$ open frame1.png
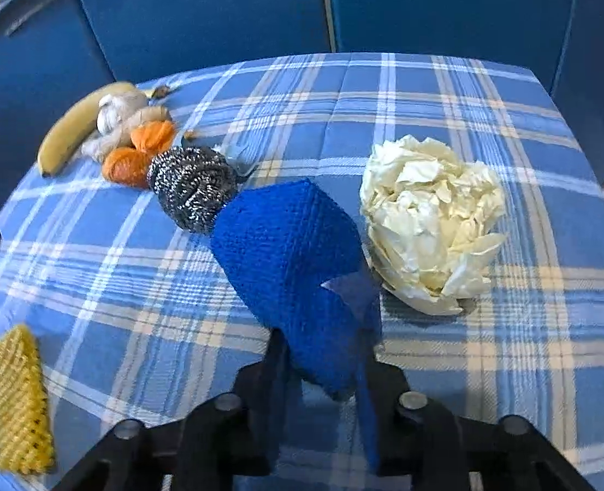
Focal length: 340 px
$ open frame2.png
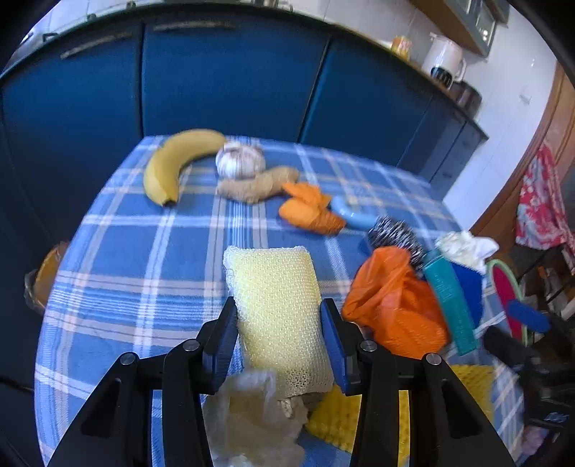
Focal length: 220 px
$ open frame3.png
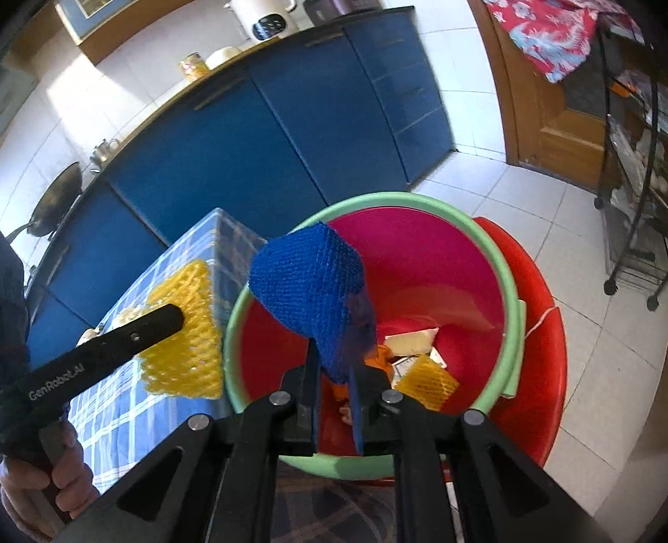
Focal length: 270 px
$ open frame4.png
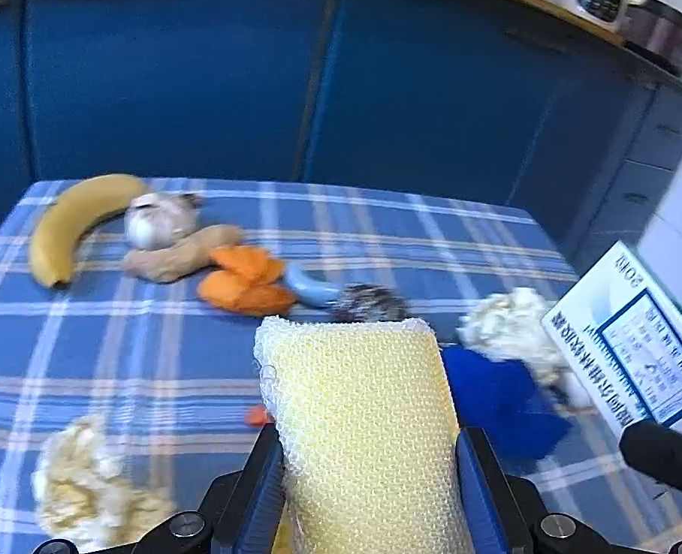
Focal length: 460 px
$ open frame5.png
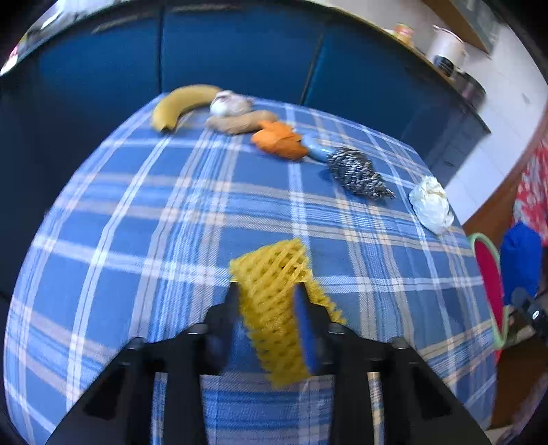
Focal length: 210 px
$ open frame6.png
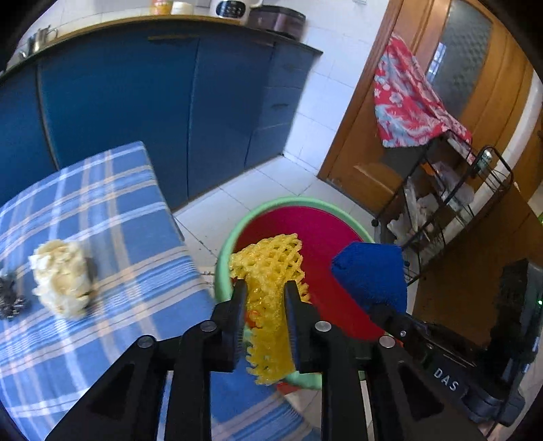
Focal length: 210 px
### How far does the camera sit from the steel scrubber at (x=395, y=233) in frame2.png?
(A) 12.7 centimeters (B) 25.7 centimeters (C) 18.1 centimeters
C

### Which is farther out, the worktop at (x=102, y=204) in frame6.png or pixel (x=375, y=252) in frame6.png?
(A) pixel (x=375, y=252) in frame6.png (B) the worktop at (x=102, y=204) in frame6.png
B

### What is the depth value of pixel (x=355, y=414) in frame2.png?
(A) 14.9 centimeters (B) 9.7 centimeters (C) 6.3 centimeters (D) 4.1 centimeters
B

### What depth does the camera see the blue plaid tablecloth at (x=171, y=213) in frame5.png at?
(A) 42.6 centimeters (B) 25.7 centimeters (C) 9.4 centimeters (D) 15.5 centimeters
D

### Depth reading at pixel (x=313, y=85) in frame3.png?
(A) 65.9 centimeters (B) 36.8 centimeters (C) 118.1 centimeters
A

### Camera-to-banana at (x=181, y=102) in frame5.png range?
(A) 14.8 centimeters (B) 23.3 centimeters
B

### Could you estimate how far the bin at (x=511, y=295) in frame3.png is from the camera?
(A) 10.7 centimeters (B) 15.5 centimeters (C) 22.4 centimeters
B

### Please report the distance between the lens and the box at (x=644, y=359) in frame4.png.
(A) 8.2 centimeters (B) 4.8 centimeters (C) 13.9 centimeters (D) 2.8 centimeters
C

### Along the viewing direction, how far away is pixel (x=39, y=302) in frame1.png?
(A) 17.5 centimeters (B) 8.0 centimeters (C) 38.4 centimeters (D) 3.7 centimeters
A

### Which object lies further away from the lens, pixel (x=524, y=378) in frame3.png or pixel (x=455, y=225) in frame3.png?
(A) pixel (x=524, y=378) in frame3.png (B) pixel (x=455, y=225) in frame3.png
B

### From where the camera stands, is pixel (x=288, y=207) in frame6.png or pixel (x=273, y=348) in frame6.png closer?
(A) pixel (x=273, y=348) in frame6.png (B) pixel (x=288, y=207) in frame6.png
A

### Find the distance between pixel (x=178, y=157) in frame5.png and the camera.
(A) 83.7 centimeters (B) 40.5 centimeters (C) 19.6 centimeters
C

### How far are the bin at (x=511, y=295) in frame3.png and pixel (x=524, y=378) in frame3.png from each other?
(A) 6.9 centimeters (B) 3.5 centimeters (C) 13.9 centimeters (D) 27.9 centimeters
A

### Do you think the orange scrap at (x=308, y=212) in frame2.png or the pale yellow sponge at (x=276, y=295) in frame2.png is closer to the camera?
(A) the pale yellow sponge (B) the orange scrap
A

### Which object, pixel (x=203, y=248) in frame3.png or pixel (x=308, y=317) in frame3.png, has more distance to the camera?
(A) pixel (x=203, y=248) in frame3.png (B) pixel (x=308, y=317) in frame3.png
A

